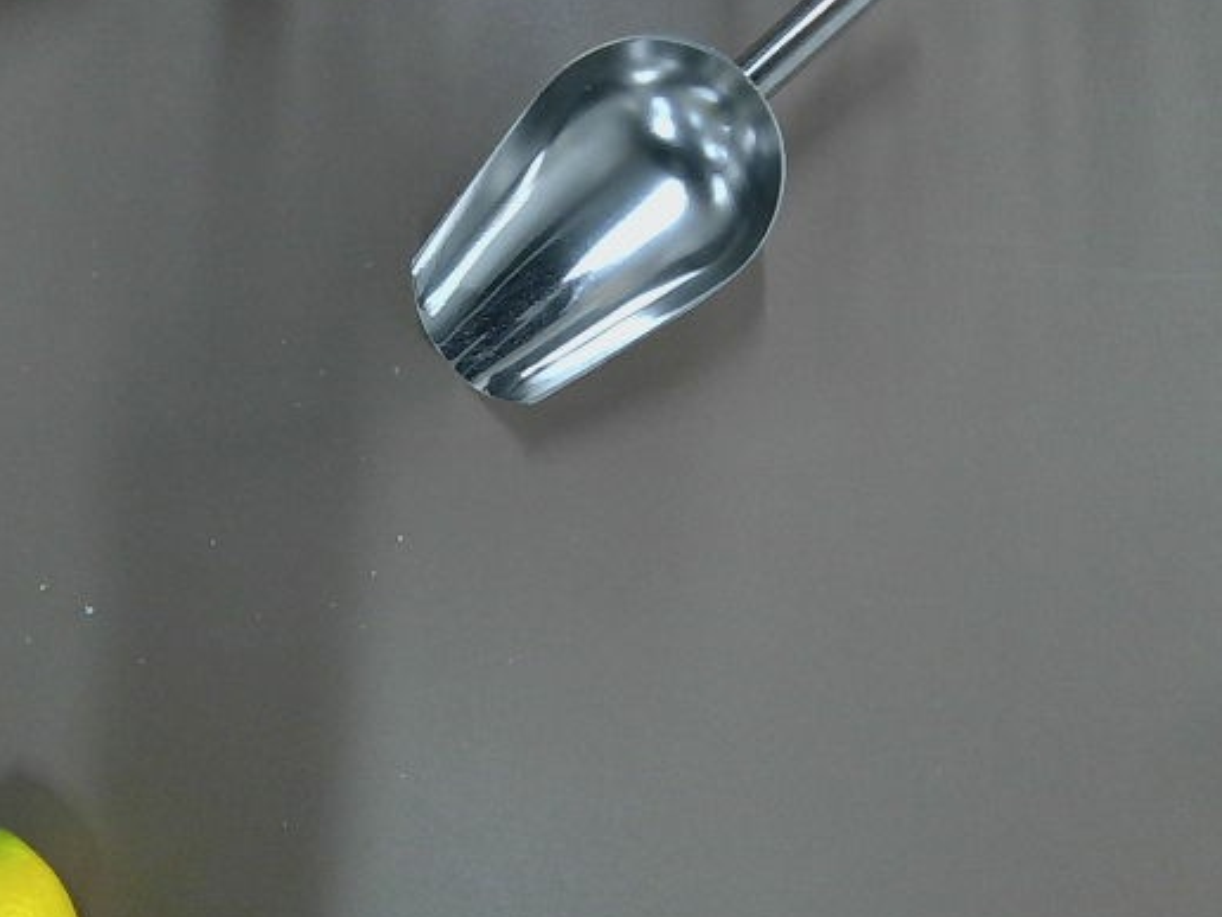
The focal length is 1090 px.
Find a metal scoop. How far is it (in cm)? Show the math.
Pixel: (605, 223)
Edges: (626, 39), (773, 222)
Apparent size = √((773 − 626)² + (222 − 39)²) = 235 px
Real size ≈ 8.4 cm
Depth = focal length × real size ÷ apparent size = 1090 × 8.4 ÷ 235 = 39.0 cm
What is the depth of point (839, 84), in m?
0.431
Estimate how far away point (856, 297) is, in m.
0.422
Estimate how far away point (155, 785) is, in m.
0.399
